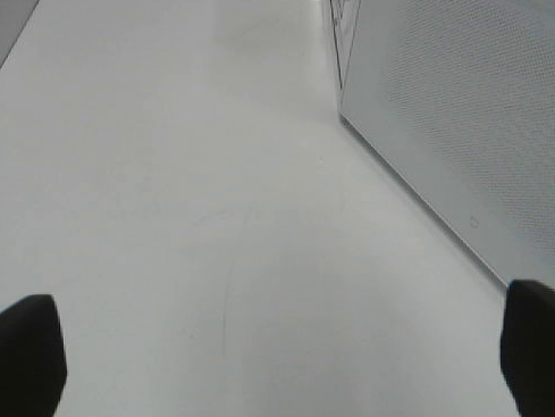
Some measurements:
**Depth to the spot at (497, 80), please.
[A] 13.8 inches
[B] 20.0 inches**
[A] 13.8 inches

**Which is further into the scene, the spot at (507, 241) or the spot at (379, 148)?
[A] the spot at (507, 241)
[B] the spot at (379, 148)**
[B] the spot at (379, 148)

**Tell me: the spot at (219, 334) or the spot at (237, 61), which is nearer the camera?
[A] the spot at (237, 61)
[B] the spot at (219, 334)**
[B] the spot at (219, 334)

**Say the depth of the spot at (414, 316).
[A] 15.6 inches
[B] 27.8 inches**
[A] 15.6 inches

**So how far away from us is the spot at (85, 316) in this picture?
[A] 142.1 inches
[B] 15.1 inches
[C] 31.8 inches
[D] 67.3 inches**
[B] 15.1 inches

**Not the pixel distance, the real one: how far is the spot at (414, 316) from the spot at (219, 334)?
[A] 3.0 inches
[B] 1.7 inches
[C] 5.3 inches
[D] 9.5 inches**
[C] 5.3 inches

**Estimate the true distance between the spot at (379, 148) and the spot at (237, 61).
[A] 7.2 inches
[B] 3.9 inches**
[A] 7.2 inches

